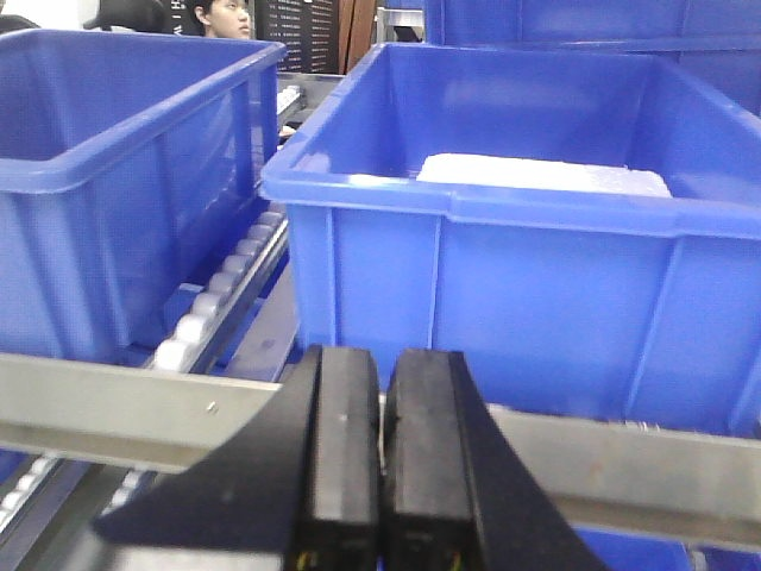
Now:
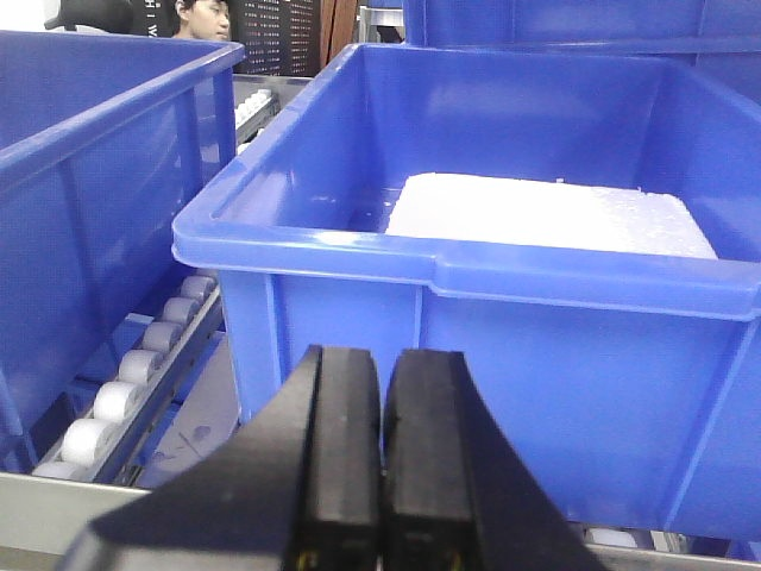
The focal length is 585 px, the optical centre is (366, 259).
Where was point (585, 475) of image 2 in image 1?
[563, 371]
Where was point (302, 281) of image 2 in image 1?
[353, 214]
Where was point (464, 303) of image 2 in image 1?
[471, 231]
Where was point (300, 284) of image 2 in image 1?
[351, 217]
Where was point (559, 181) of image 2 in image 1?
[558, 160]
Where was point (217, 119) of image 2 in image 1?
[262, 108]
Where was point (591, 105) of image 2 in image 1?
[588, 96]
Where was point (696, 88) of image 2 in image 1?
[675, 80]
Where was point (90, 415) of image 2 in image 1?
[174, 338]
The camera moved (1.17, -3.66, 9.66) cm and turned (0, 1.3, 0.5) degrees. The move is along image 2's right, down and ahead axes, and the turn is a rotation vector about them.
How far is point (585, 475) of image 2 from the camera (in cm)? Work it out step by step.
Match in image 1: (563, 371)
Lens distortion: small
Corrected for the turn = (563, 371) rotated by (0, -1.3, -0.5) degrees = (549, 369)
Shift in y = 369 - 475 = -106 px
Pixels from centre = 369 - 259 = 110 px
Depth = (focal length * move down - pixels from centre * move ahead) / shift = (585 * (-3.66) - 110 * 9.66) / (-106) = (-2141.1 - 1062.6) / (-106) = -3203.7 / (-106) = 30.2 cm
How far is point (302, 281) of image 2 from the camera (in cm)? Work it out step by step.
Match in image 1: (353, 214)
Lens distortion: small
Corrected for the turn = (353, 214) rotated by (0, -1.3, -0.5) degrees = (339, 214)
Shift in y = 214 - 281 = -67 px
Pixels from centre = 214 - 259 = -45 px
Depth = (focal length * move down - pixels from centre * move ahead) / shift = (585 * (-3.66) - (-45) * 9.66) / (-67) = (-2141.1 - (-434.7)) / (-67) = -1706.4 / (-67) = 25.5 cm
